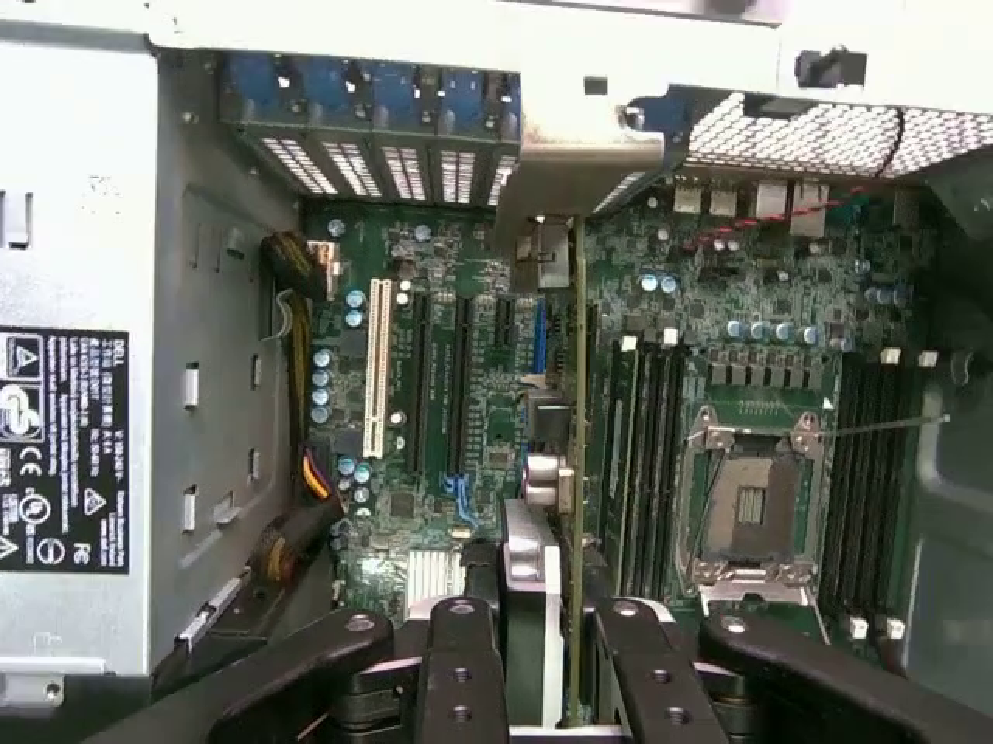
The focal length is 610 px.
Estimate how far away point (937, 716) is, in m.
0.08
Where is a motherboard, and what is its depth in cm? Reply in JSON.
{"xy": [756, 337], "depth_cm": 30.8}
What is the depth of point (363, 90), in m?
0.19
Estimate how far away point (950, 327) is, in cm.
31.0
